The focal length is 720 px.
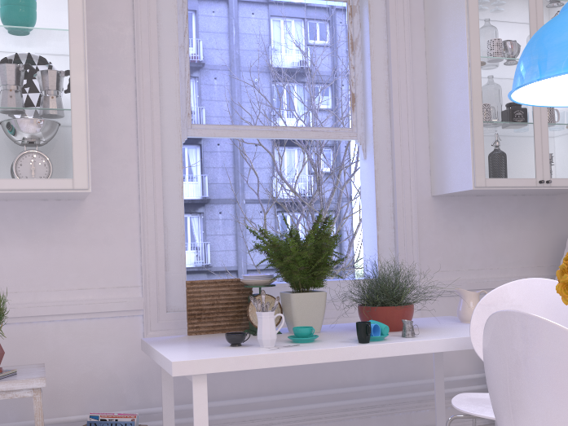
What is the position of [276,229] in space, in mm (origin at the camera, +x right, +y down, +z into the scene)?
(-72, 162, 7111)

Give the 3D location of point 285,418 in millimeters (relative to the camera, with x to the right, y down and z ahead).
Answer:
(8, 1015, 3539)

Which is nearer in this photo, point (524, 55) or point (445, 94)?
point (524, 55)

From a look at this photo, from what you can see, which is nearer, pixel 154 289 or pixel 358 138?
pixel 154 289

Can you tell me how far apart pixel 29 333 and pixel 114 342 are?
370mm

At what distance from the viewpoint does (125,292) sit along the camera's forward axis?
3.32 m

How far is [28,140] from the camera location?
2.85 m

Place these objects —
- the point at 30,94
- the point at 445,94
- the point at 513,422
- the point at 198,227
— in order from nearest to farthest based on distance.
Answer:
the point at 513,422
the point at 30,94
the point at 445,94
the point at 198,227

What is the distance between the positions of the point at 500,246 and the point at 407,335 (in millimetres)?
1473

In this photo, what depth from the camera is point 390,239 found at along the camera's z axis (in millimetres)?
3829

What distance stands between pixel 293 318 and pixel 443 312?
3.96 feet

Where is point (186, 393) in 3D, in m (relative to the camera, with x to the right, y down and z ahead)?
(-0.46, 0.85, 3.39)

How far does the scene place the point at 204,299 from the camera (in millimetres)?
3127

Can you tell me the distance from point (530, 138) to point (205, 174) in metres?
3.83

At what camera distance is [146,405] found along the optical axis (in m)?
3.33

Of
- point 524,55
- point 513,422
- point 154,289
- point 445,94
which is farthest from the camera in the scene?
point 445,94

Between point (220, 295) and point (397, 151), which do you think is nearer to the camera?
point (220, 295)

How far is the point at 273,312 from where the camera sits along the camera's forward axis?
2.64 m

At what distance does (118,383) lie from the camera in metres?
3.29

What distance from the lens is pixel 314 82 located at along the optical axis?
386 cm

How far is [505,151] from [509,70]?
0.41 metres

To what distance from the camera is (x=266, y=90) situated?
377 cm

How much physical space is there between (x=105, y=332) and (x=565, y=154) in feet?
8.03
